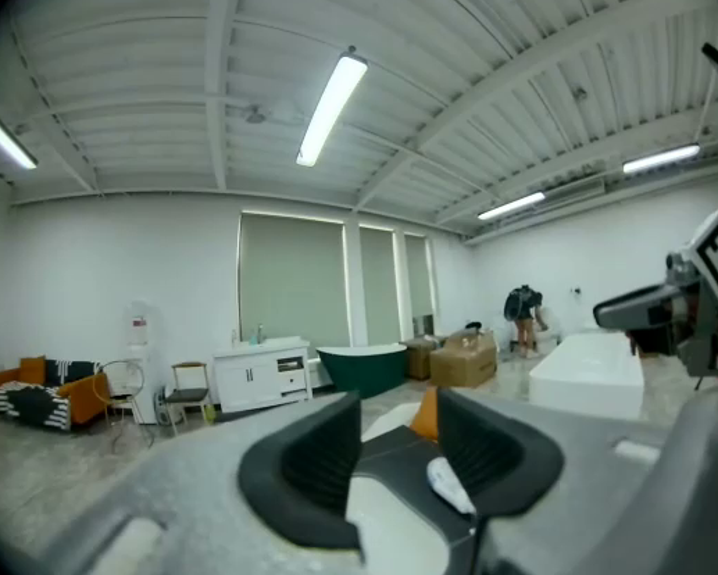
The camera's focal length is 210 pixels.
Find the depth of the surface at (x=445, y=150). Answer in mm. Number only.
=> 2083
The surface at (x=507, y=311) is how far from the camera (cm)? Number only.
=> 294.3
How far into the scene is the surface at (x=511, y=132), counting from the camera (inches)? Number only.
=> 63.1
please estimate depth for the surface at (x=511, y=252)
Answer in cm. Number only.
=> 377.4
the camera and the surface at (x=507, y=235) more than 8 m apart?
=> No
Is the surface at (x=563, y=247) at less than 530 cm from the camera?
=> Yes
